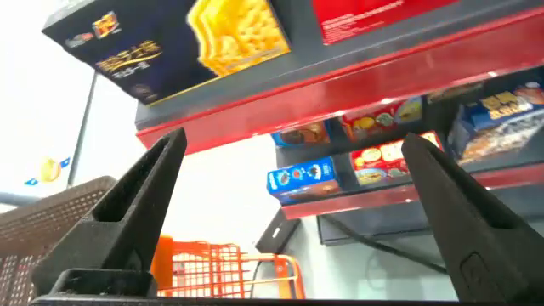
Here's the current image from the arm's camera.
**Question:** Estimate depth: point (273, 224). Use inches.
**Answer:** Around 42.6 in.

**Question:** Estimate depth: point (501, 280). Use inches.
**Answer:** Around 2.7 in.

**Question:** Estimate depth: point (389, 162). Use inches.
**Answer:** Around 19.3 in.

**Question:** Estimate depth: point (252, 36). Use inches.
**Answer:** Around 8.4 in.

